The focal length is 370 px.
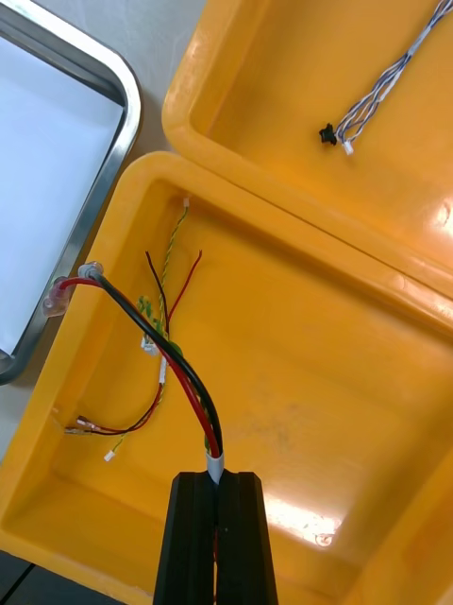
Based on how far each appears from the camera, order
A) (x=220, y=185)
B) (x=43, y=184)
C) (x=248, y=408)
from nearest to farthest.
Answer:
(x=220, y=185) < (x=43, y=184) < (x=248, y=408)

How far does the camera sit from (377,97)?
25.3 cm

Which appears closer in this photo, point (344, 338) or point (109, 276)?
point (109, 276)

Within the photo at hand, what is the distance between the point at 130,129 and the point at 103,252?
0.280 feet

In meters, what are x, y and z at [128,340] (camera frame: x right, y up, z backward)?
(-0.073, -0.031, -0.302)

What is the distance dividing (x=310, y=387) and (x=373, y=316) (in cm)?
7.6

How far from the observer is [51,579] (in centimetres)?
39.3

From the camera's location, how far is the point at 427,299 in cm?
22.2

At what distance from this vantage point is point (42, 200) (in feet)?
0.92

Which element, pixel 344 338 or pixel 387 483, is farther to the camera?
pixel 387 483

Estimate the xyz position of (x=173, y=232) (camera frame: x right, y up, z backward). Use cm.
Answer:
(-3.4, 5.3, -28.1)

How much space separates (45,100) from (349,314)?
27.5 cm

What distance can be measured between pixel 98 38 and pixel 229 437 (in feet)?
1.04

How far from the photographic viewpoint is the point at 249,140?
266mm

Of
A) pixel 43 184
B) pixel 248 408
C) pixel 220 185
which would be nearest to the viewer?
pixel 220 185

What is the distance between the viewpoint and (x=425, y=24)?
246 millimetres

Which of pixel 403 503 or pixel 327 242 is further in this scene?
pixel 403 503

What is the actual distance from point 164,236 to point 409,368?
8.68 inches

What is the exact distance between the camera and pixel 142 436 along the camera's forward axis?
1.049ft

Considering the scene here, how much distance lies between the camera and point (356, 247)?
0.22 m

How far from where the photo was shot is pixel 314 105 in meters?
0.26

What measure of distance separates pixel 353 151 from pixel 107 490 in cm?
34.6

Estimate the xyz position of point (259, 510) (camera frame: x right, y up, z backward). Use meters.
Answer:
(0.010, -0.051, -0.090)
